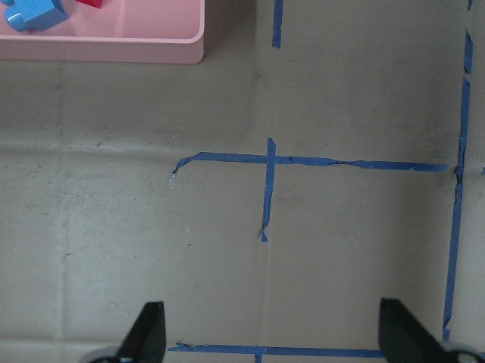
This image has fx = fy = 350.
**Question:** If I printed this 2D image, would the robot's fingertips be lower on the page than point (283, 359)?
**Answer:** No.

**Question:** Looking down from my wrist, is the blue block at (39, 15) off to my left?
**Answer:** Yes.

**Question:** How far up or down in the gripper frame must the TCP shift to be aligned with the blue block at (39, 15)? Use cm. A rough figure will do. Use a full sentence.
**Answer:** The up/down offset of the blue block at (39, 15) from the tool axis, in gripper coordinates, is 21 centimetres up.

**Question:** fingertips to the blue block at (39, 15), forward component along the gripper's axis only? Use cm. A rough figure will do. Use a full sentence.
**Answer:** Along where the gripper points, the separation between its tips and the blue block at (39, 15) is 24 centimetres.

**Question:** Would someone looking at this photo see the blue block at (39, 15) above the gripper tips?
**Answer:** Yes.

